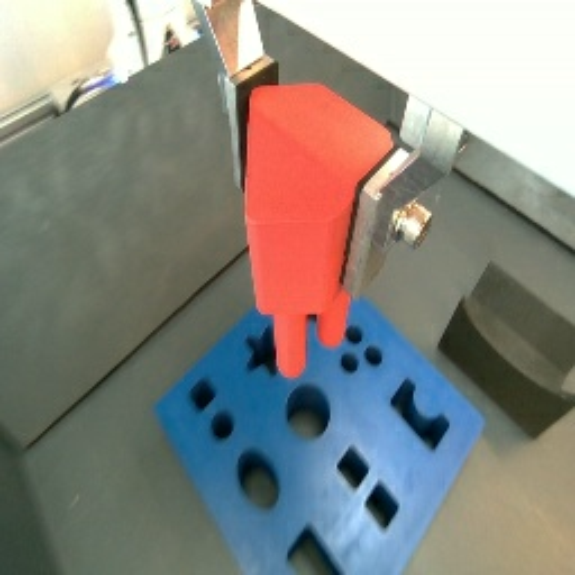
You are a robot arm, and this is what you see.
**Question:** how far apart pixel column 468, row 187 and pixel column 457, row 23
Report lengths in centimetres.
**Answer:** 55.1

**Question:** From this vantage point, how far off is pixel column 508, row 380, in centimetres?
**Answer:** 35.6

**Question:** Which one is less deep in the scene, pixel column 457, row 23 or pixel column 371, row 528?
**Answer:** pixel column 457, row 23

